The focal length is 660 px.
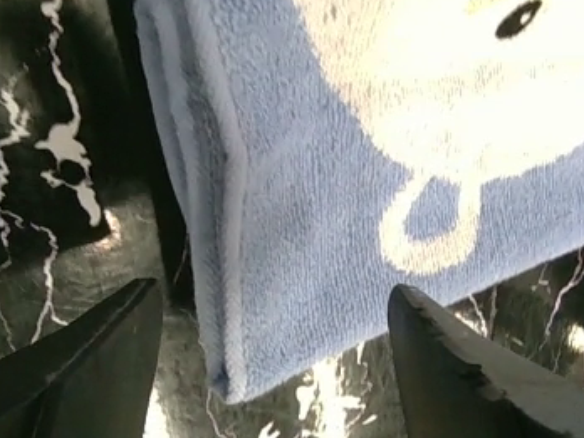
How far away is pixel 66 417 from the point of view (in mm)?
88

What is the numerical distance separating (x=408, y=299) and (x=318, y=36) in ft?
0.195

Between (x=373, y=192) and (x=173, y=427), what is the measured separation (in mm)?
94

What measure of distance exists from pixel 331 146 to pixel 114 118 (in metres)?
0.052

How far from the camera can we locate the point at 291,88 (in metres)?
0.144

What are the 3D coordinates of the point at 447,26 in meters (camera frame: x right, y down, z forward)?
(0.038, -0.047, 0.161)

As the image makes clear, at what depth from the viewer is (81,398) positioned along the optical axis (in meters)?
0.094

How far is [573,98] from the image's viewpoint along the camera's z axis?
0.667 feet

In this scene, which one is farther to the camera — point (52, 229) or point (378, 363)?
point (378, 363)

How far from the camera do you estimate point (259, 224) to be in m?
0.155

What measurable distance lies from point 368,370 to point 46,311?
0.386 ft

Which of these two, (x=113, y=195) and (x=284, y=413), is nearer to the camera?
(x=113, y=195)

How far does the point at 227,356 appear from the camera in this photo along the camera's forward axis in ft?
0.535

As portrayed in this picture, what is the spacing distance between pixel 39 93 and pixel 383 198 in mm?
91

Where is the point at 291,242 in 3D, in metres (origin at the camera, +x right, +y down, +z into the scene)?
(0.000, 0.006, 0.164)

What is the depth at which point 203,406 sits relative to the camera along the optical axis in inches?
7.93

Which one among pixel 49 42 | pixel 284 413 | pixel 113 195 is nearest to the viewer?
pixel 49 42

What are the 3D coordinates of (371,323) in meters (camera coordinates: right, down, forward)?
(0.023, 0.030, 0.189)

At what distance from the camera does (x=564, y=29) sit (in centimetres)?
18.4

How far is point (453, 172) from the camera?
187 millimetres

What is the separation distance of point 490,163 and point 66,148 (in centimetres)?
12.0

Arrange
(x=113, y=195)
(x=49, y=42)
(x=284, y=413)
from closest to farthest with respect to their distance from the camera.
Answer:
1. (x=49, y=42)
2. (x=113, y=195)
3. (x=284, y=413)

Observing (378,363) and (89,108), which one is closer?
(89,108)
